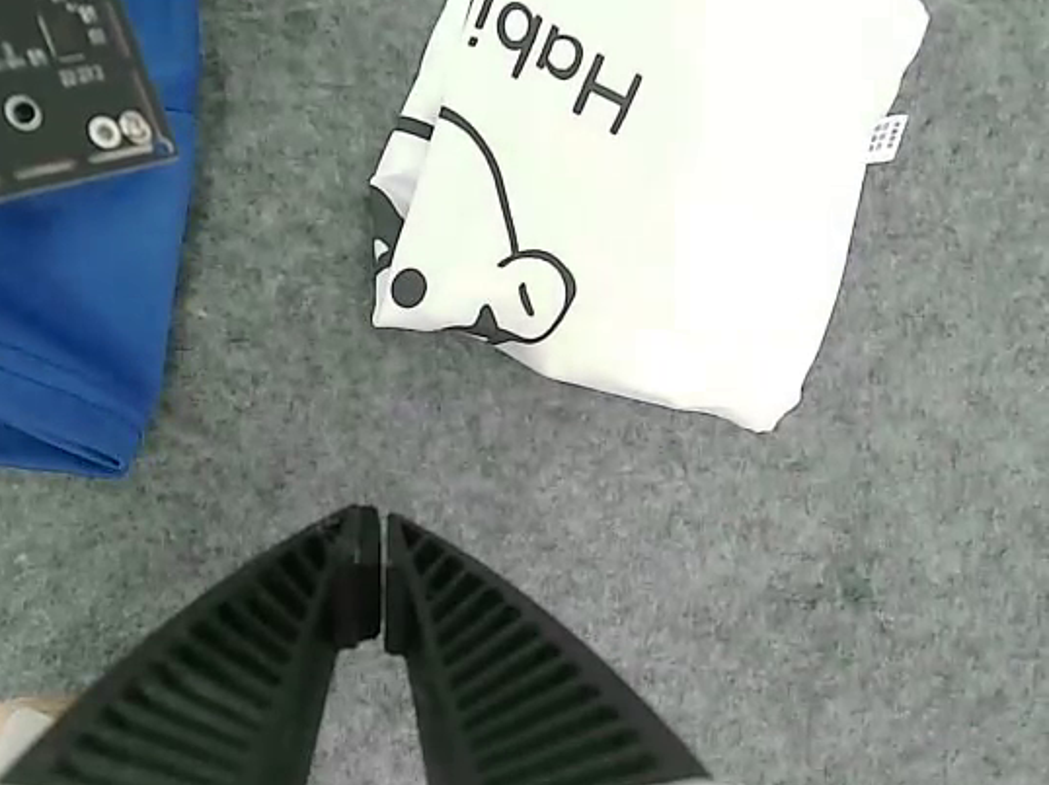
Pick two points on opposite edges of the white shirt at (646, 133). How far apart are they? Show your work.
Physical size ≈ 14.0 cm
Endpoints: (420, 67), (858, 196)
Size in the image = √((858 - 420)² + (196 - 67)²) = 457 px
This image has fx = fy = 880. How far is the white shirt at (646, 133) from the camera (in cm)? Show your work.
Depth = focal length · physical size / size in the image = 880 · 14.0 / 457 = 27.0 cm
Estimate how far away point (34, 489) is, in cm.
25.1
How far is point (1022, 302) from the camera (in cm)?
33.1
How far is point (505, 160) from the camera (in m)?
0.250
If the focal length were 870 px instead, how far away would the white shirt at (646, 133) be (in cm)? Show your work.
Depth = focal length · physical size / size in the image = 870 · 14.0 / 457 = 26.7 cm
